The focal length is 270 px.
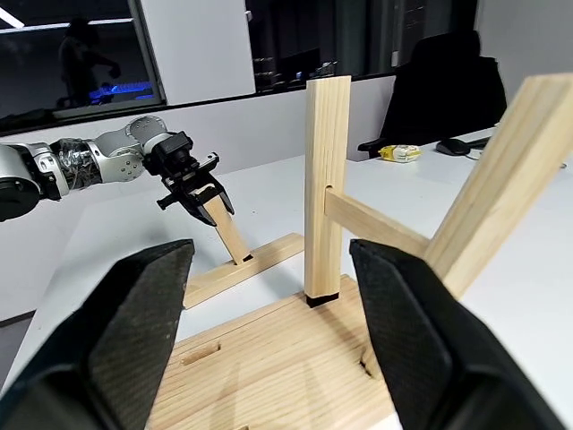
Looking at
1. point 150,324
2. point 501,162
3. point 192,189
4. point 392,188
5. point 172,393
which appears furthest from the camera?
point 392,188

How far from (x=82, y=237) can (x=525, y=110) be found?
0.696m

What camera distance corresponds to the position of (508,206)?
0.127 m

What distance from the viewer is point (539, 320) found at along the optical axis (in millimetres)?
262

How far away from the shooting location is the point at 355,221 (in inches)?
8.98

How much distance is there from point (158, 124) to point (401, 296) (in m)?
0.406

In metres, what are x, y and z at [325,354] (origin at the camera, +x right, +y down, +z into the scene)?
(0.040, 0.107, 0.235)

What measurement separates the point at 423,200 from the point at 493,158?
1.490 ft

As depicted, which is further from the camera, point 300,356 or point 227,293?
point 227,293

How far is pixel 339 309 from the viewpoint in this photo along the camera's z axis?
0.279 metres

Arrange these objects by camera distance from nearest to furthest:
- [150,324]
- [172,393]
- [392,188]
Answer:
[150,324]
[172,393]
[392,188]

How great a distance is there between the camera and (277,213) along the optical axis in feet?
1.849

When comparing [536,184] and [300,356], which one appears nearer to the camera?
[536,184]

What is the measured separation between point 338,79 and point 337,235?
5.55 inches

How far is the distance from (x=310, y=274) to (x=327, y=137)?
0.137 meters

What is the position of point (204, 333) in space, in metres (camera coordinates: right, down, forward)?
(-0.076, 0.105, 0.278)

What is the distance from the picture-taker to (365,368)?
0.218 meters

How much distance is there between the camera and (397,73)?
5.230ft

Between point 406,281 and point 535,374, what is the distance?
254 mm

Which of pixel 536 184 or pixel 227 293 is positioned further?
pixel 227 293

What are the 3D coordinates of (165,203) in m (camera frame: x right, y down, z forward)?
(-0.158, -0.038, 0.378)

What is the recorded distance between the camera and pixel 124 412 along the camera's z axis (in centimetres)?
6.1

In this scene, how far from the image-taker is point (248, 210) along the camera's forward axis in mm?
603
